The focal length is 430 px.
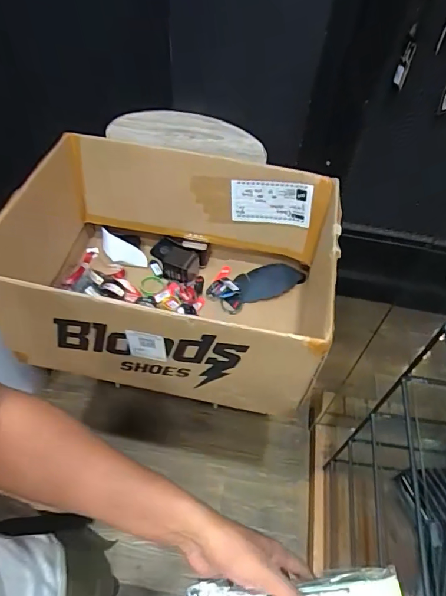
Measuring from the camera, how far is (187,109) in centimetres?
105.6

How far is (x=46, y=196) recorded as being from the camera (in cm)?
114.0

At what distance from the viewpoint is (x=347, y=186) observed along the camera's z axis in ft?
4.38

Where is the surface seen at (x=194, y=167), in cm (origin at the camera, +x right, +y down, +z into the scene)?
(-7.2, -32.7, 110.1)

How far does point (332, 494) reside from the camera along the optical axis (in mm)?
1225

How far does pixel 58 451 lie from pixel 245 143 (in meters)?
0.88

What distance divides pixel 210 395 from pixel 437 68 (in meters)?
0.93

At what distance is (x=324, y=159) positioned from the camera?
125.2 centimetres

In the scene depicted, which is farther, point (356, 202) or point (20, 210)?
point (356, 202)

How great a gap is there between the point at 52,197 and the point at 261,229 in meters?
0.56

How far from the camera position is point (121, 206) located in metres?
1.21

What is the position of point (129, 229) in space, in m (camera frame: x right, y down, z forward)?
(-0.272, -0.197, 1.266)

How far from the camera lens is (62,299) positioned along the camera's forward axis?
81.4cm

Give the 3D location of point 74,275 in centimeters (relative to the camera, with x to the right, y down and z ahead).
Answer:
(-42.2, -6.3, 123.1)

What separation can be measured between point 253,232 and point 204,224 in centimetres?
13.5

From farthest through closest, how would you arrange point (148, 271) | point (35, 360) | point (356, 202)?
point (356, 202)
point (148, 271)
point (35, 360)

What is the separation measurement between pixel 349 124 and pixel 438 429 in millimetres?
901

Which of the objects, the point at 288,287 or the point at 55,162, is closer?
the point at 55,162

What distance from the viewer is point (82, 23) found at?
983 millimetres

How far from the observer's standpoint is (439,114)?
1.11 meters

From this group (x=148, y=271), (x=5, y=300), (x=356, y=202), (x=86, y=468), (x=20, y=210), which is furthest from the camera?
(x=356, y=202)

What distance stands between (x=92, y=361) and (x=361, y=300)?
3.812 ft

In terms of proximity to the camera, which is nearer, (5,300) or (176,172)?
(5,300)
